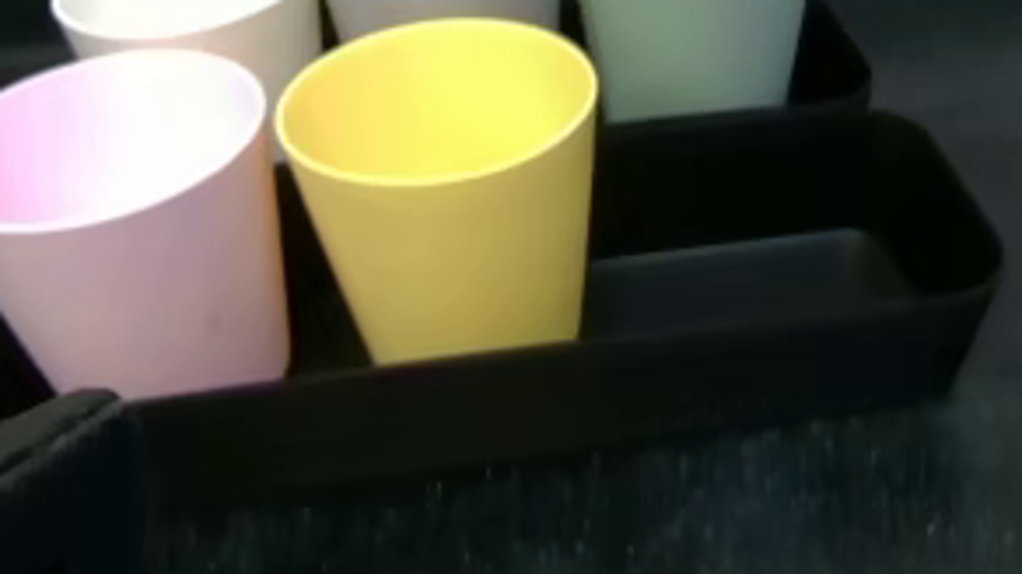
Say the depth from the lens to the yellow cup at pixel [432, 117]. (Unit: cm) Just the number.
29.6
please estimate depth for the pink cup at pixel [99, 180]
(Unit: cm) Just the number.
28.1
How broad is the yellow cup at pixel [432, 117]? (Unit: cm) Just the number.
6.4
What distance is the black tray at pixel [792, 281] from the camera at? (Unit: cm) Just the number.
32.9
